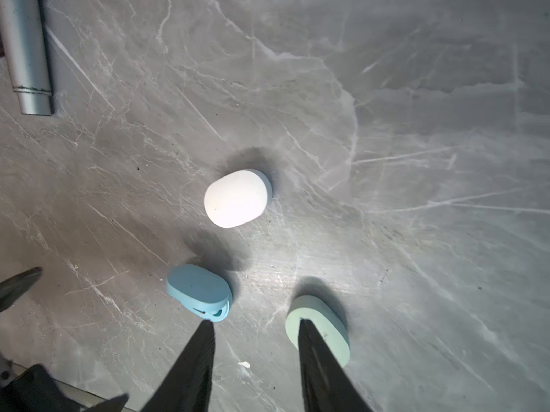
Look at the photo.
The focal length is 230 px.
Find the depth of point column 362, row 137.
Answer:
roughly 18.3 cm
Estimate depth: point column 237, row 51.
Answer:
roughly 18.9 cm
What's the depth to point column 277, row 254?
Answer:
roughly 21.9 cm
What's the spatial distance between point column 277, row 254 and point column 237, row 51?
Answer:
roughly 17.0 cm
